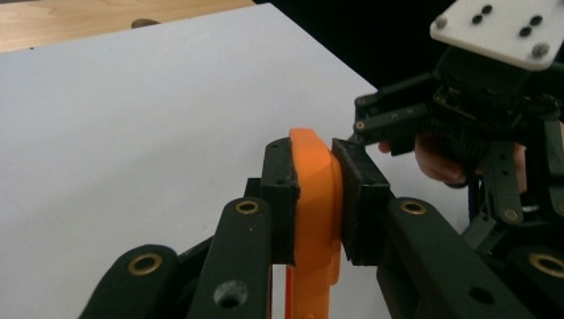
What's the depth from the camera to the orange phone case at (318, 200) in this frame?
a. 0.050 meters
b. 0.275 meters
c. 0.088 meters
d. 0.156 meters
c. 0.088 meters
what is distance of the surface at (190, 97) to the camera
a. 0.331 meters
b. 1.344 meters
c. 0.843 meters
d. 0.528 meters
a. 0.331 meters
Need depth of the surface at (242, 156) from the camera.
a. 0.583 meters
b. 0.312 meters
b. 0.312 meters
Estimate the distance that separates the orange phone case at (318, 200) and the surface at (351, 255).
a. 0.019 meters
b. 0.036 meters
a. 0.019 meters
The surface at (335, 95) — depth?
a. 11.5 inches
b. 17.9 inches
b. 17.9 inches
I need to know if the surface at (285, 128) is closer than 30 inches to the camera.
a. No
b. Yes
b. Yes
